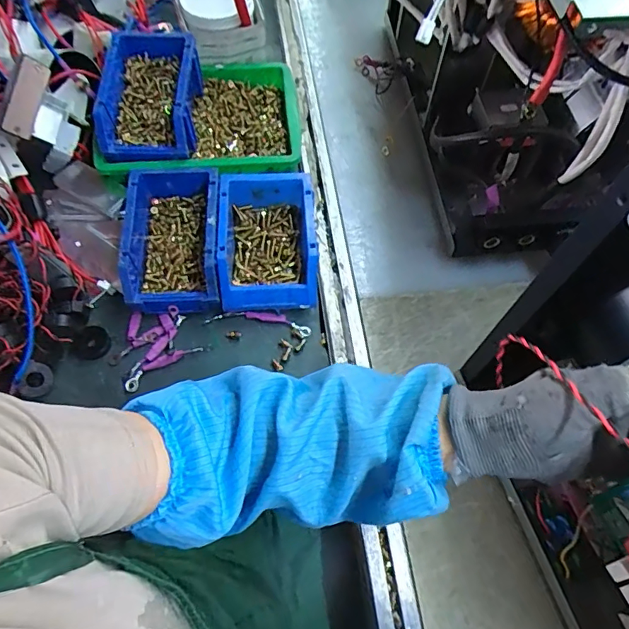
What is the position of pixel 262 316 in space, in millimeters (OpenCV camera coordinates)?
(-60, 2, 551)

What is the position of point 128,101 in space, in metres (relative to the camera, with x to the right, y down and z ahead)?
(-0.236, -0.270, 0.603)

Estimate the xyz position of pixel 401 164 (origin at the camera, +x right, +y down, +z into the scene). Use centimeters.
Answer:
(12.5, -21.6, 68.6)

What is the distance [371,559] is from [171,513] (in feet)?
0.794

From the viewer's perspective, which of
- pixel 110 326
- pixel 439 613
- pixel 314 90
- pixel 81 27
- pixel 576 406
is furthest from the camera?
pixel 314 90

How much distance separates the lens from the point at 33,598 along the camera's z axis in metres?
0.211

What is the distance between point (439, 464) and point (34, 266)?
1.455 feet

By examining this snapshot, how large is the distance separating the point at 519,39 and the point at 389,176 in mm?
254

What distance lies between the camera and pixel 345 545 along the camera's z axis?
58.1 centimetres

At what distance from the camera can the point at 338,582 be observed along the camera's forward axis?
22.36 inches

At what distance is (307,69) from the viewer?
79.8 centimetres

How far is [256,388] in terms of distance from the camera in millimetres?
342

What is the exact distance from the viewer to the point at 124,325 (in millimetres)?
545

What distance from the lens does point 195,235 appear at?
57.1 cm

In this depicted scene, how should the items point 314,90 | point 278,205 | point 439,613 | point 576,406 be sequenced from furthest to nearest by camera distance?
point 314,90
point 278,205
point 439,613
point 576,406

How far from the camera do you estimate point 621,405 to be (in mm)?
249

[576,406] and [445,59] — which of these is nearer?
[576,406]

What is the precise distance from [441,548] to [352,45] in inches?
31.86

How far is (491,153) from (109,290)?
19.61 inches

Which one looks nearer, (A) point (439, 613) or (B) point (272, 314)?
(A) point (439, 613)

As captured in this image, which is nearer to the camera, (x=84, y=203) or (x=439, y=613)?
(x=439, y=613)

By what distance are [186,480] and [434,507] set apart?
159 mm

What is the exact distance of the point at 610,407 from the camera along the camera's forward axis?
0.251 m
